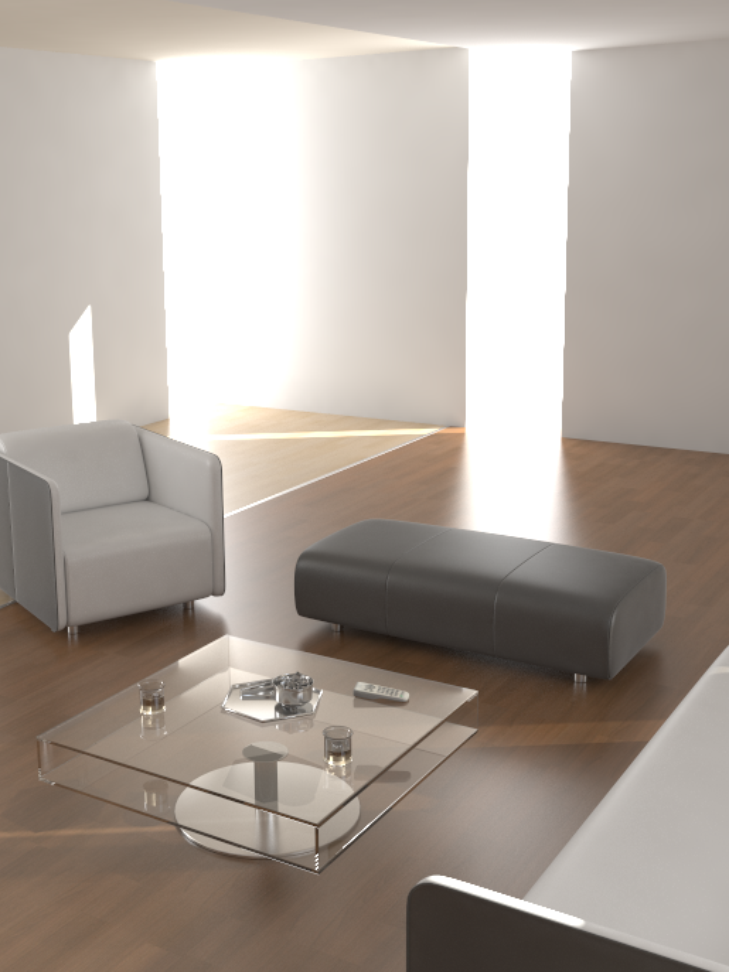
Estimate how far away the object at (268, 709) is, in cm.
362.0
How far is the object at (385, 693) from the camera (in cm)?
363.0
